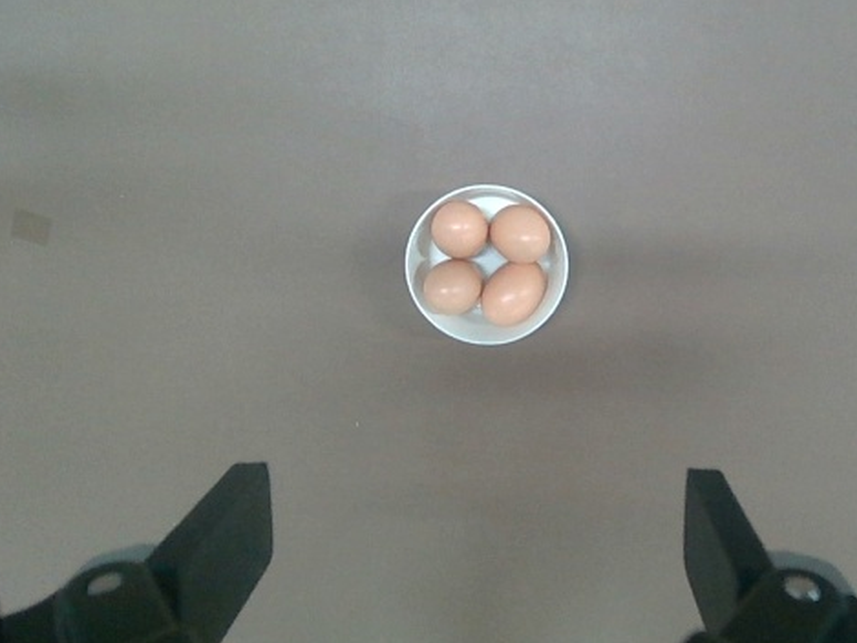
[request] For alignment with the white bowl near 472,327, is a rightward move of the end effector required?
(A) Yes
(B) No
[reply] (B)
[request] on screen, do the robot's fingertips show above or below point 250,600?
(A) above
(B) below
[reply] (A)
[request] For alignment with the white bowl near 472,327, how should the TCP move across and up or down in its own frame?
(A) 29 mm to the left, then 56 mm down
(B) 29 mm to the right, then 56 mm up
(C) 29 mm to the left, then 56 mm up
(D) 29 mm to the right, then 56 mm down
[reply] (A)
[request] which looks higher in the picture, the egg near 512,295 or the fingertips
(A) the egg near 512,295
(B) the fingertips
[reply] (A)
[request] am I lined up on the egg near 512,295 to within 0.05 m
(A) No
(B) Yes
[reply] (B)
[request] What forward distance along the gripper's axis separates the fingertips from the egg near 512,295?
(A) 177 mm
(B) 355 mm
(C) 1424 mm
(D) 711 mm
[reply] (B)
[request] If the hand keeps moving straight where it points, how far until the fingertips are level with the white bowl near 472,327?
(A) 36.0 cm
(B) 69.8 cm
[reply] (A)
